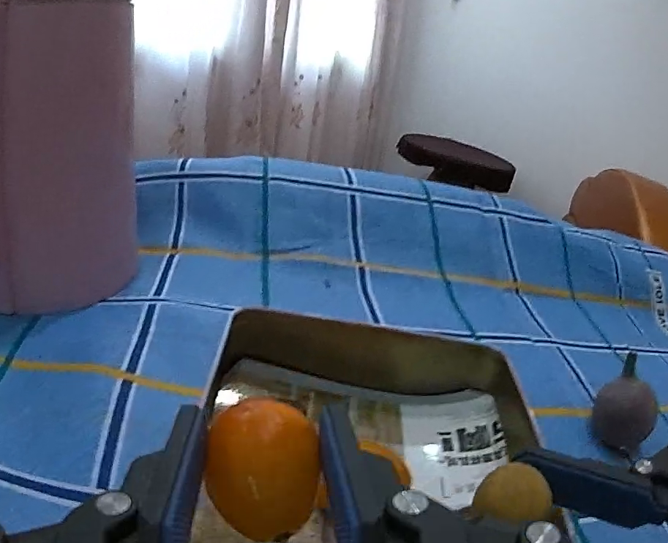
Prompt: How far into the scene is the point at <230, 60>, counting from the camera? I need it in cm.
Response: 124

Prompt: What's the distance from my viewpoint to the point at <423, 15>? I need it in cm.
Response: 227

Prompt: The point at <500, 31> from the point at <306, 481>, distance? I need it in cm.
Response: 269

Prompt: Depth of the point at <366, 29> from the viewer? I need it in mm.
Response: 1970

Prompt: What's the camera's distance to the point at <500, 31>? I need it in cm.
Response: 217

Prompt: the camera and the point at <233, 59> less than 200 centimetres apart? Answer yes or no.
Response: Yes.

